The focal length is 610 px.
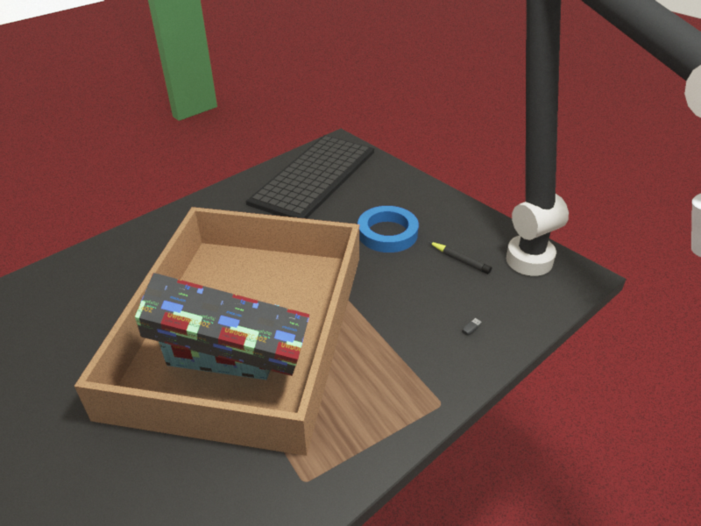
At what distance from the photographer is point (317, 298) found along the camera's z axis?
1000 millimetres

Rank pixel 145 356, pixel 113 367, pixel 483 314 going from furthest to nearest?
pixel 483 314 → pixel 145 356 → pixel 113 367

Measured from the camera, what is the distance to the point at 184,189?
2764 millimetres

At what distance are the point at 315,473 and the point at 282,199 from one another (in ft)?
1.94

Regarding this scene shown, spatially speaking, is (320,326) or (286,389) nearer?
(286,389)

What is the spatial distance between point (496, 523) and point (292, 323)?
108.5 centimetres

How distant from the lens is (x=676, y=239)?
96.98 inches

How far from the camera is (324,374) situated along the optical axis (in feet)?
2.79

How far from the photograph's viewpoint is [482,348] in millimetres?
919

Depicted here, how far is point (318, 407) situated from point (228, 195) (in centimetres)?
56.3

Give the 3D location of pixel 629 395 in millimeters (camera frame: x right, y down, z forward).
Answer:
(860, 409, 1876)

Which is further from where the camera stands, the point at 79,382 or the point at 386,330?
the point at 386,330

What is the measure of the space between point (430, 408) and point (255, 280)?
1.236 feet

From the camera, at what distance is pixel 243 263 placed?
1.07m

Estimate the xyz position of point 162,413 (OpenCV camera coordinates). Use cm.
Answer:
(-24.0, 19.2, 77.9)

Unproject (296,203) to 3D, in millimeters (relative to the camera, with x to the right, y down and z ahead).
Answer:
(-105, -115, 1182)

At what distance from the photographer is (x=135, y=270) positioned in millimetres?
1061

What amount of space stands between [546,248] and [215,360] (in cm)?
57.3

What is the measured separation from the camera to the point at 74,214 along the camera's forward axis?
2624 mm

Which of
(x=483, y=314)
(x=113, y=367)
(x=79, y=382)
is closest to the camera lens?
(x=79, y=382)

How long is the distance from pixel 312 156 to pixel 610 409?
1.21 metres

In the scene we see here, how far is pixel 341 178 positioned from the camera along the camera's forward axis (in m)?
1.26
